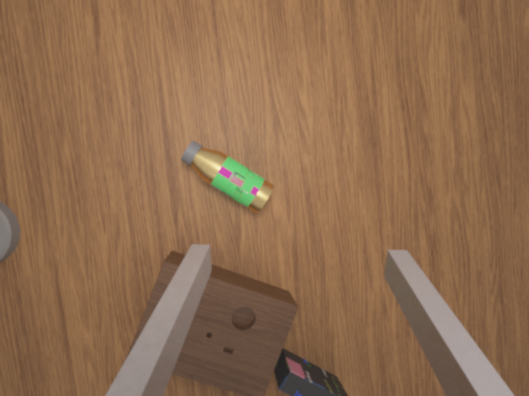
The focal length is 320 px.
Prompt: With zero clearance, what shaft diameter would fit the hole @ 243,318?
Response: 29 millimetres.

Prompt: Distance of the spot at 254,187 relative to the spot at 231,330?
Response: 176 millimetres.

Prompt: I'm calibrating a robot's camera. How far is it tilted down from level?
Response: 82°.

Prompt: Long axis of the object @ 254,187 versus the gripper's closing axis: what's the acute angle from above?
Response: 31°.

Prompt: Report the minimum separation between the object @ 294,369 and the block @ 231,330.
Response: 15 millimetres.

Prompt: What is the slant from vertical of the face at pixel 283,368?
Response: 0°.

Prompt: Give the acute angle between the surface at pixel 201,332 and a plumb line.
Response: 90°.

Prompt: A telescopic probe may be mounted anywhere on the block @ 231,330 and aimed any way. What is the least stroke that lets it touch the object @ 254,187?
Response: 88 millimetres.

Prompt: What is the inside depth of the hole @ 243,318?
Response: 12 millimetres.

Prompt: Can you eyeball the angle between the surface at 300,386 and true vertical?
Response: 90°.

